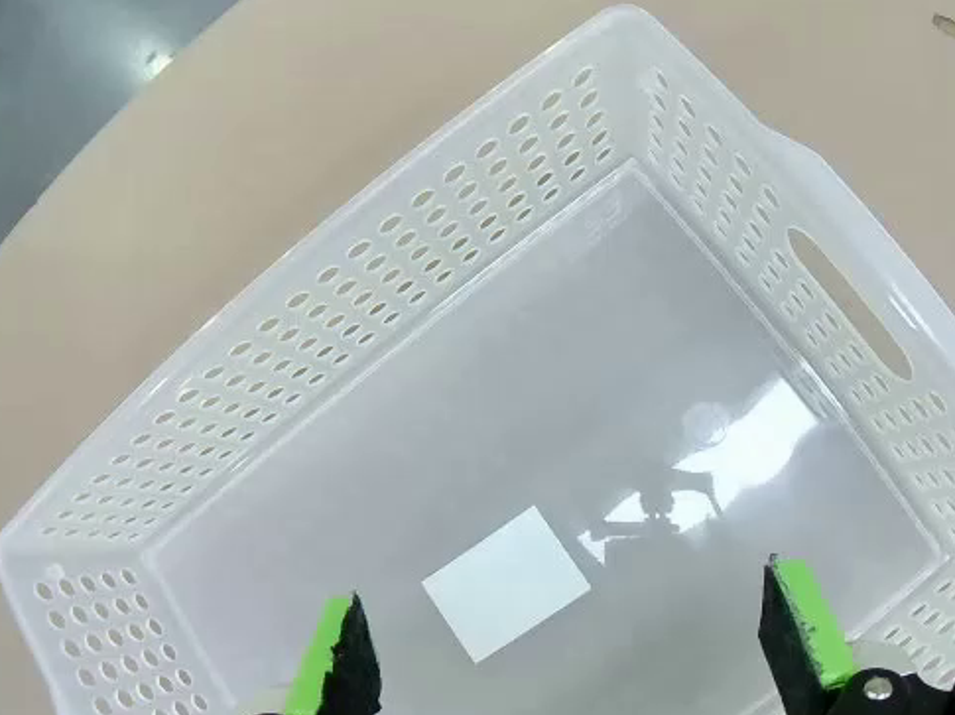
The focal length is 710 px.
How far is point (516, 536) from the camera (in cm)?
25.7
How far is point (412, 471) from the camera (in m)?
0.265
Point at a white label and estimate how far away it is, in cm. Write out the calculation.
Pixel: (509, 580)
Edges: (447, 624), (562, 547)
Apparent size = √((562 − 447)² + (624 − 547)²) = 138 px
Actual size ≈ 5.2 cm
Depth = focal length × actual size ÷ apparent size = 710 × 5.2 ÷ 138 = 26.8 cm
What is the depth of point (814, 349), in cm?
24.7
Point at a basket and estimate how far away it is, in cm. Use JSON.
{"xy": [499, 186], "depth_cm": 24.0}
